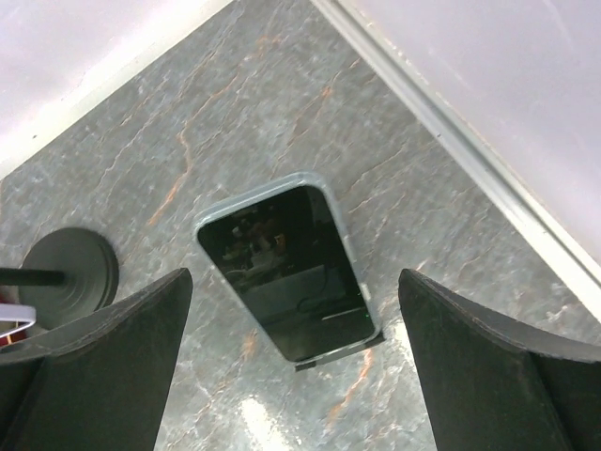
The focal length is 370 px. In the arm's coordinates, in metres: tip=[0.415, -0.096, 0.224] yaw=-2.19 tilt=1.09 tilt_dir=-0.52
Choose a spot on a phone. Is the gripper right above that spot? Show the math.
Phone: pixel (272, 240)
Where the gripper would land: (317, 286)
Gap right in the image ≈ -0.018 m
Gap up in the image ≈ 0.022 m
Image right, in the arm's axes = (cos(yaw), sin(yaw)) = (cos(-2.19), sin(-2.19)) = (-0.580, -0.814)
Image up, in the arm's axes = (-sin(yaw), cos(yaw)) = (0.814, -0.580)
Move = gap right × image right + gap up × image up = -0.018 × (-0.580, -0.814) + 0.022 × (0.814, -0.580) = (0.028, 0.002) m
New position = tip + move = (0.415, -0.096) + (0.028, 0.002) = (0.443, -0.094) m
Distance to move = √(0.028² + 0.002²) = 0.028 m
Lined up (within 0.02 m)? 0.028 ≥ 0.02, so no
